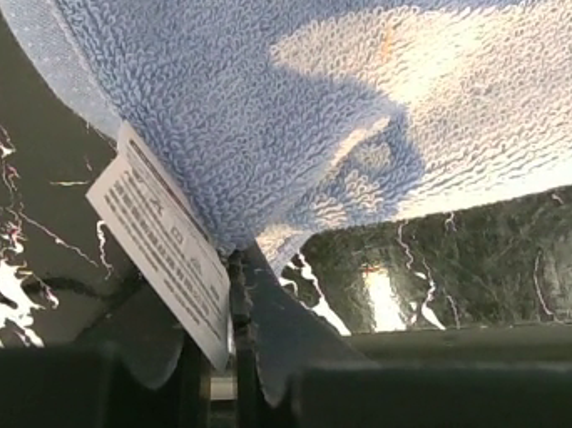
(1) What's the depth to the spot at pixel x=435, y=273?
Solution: approx. 22.3 centimeters
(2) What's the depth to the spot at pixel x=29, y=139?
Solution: approx. 22.2 centimeters
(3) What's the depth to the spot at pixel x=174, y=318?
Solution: approx. 9.1 centimeters
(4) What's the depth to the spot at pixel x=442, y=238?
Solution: approx. 21.4 centimeters
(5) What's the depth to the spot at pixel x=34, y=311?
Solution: approx. 27.7 centimeters
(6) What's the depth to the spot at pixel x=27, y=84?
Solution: approx. 20.8 centimeters
